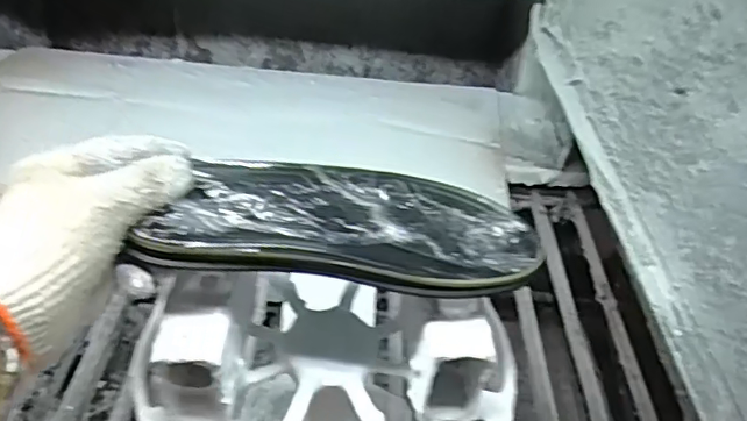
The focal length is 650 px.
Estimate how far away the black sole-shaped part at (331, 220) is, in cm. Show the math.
Edge pixels: (143, 218), (541, 263)
True size ≈ 25.7 cm
Size in the image = sqrt((541 - 143)^2 + (263 - 218)^2) = 401 px
Distance = focal length * true size / size in the image = 650 * 25.7 / 401 = 41.7 cm
